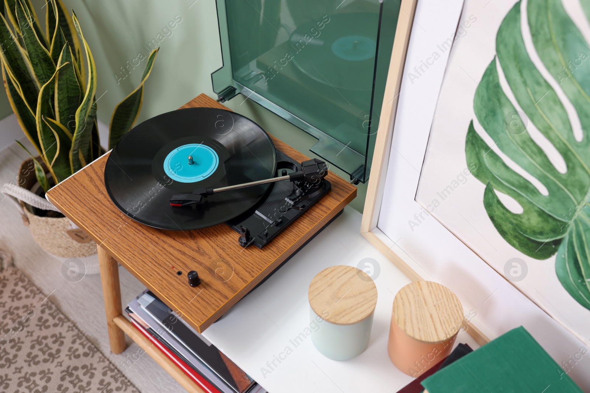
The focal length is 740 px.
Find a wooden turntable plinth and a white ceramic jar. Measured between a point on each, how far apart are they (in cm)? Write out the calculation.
Wooden turntable plinth: pixel (183, 247), depth ≈ 118.4 cm
White ceramic jar: pixel (342, 310), depth ≈ 106.4 cm
Offset in the image plane ≈ 25.9 cm
Depth offset = 118.4 − 106.4 = 12.0 cm
Distance = √(offset in the image plane² + depth offset²) = √(25.9² + 12.0²) = 28.5 cm
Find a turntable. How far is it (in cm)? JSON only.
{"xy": [207, 219], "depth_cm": 119.1}
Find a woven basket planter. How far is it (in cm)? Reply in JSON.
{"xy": [54, 225], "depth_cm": 165.6}
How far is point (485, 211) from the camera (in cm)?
102.6
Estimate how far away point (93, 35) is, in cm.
176.7
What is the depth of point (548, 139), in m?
0.909
